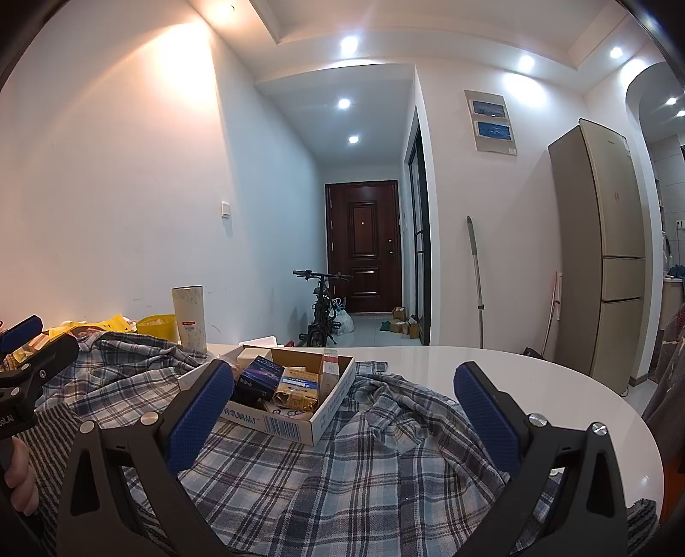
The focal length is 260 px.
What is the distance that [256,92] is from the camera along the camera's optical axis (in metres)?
1.630

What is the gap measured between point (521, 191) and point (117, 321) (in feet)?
6.956

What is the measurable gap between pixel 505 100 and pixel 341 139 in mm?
2169

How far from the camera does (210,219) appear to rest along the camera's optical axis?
1300 mm

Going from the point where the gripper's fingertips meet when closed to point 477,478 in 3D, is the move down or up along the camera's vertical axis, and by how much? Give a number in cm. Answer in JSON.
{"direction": "down", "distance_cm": 14.5}

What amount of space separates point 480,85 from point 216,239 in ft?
6.902

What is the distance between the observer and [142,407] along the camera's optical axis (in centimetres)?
29.8

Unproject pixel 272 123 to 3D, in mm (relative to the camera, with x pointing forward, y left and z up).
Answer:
(2030, 628, 1495)

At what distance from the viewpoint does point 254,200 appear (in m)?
1.818

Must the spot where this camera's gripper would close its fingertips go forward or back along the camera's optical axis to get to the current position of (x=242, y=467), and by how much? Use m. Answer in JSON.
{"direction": "forward", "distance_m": 0.091}

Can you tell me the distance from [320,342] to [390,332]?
4.888ft

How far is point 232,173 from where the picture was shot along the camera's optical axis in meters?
1.475

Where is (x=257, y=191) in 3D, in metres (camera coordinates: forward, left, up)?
(1.867, 0.642, 0.728)

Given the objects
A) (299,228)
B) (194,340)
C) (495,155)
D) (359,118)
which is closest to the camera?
(194,340)

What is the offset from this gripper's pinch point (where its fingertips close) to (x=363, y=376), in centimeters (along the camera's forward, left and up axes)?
(29.8, -3.6, -11.6)

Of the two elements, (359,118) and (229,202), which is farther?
(359,118)

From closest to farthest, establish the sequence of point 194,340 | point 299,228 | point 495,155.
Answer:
point 194,340 → point 495,155 → point 299,228

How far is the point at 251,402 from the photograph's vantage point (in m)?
0.318

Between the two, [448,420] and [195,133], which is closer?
[448,420]

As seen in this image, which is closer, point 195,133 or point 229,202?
point 195,133

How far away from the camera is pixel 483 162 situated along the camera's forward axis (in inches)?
54.75

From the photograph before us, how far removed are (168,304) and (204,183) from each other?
0.675 metres

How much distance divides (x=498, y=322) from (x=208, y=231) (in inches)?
71.81

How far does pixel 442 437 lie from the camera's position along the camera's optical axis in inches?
9.74

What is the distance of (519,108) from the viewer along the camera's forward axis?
4.166ft

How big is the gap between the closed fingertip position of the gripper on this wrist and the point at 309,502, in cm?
15.7

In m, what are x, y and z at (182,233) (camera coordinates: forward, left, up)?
(1.067, 0.754, 0.251)
